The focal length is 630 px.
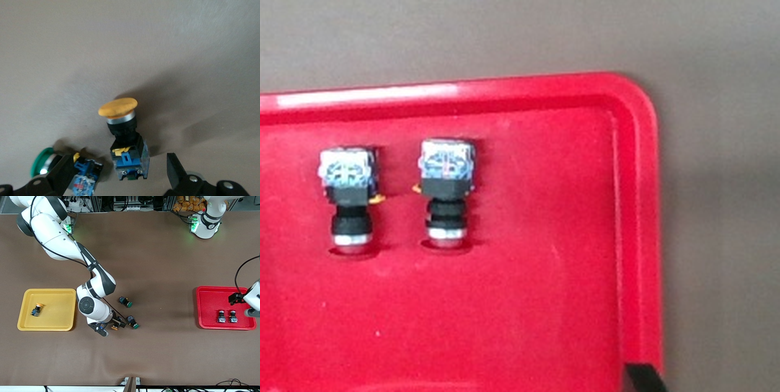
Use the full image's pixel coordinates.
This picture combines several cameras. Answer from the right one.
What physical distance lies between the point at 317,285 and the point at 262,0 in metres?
0.211

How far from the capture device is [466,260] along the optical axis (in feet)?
1.518

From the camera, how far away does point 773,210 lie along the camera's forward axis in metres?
0.448

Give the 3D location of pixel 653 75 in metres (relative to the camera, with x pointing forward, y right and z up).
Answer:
(0.431, 0.090, 0.082)

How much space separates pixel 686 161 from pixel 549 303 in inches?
5.51

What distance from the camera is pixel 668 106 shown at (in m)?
0.435

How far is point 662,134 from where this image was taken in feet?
1.442

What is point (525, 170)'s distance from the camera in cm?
44.7

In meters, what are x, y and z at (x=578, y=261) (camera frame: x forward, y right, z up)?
(0.460, 0.041, -0.047)

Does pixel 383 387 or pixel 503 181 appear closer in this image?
pixel 503 181

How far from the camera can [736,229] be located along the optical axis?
45.2 centimetres

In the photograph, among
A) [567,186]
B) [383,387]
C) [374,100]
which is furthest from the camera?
[383,387]

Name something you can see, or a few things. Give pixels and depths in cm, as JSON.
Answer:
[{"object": "red tray", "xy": [640, 237], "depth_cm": 42.9}]

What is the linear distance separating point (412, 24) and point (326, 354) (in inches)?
10.13

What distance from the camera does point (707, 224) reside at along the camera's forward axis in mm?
452

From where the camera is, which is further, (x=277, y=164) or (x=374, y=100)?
(x=277, y=164)

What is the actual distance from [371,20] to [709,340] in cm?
33.1

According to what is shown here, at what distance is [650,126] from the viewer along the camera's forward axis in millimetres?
408
